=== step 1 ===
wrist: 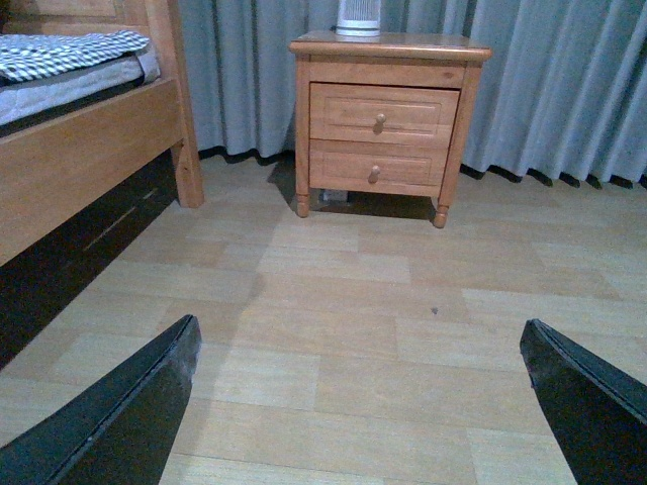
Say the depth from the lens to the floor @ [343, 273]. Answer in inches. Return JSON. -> {"answer_in": 40}
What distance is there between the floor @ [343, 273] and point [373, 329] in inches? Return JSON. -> {"answer_in": 8}
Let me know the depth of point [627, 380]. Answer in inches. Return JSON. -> {"answer_in": 3}
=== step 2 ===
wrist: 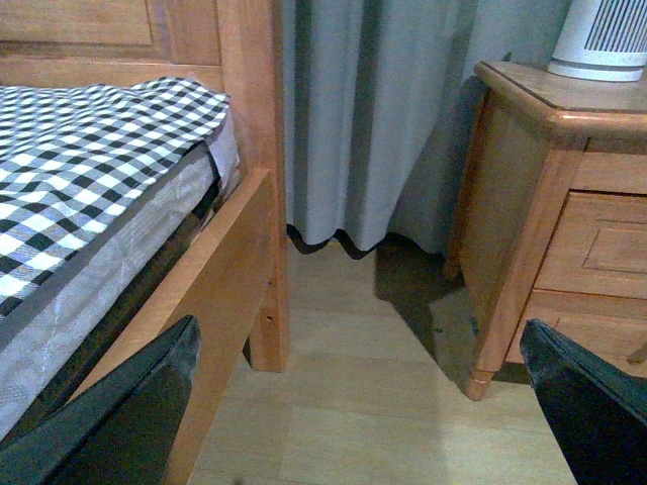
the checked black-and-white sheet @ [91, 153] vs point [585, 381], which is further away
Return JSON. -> {"answer": "checked black-and-white sheet @ [91, 153]"}
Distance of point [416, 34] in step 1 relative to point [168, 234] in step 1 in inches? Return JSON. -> {"answer_in": 35}
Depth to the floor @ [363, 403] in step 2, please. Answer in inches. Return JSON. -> {"answer_in": 26}
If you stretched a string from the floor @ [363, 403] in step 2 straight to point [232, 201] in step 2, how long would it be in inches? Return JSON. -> {"answer_in": 17}
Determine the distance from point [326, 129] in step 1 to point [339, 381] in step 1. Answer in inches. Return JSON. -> {"answer_in": 25}
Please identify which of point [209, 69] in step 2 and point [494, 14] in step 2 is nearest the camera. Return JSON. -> {"answer": "point [209, 69] in step 2"}
